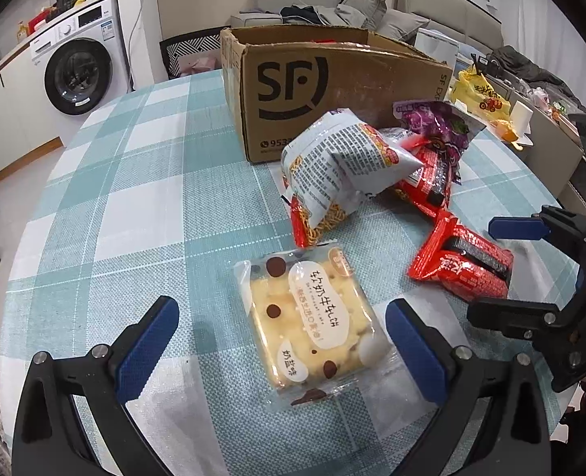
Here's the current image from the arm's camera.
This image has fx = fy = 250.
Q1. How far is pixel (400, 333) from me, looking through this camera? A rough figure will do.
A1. Approximately 4 in

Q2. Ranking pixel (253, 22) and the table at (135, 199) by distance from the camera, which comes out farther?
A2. Pixel (253, 22)

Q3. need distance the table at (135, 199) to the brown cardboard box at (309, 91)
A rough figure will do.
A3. Approximately 8 in

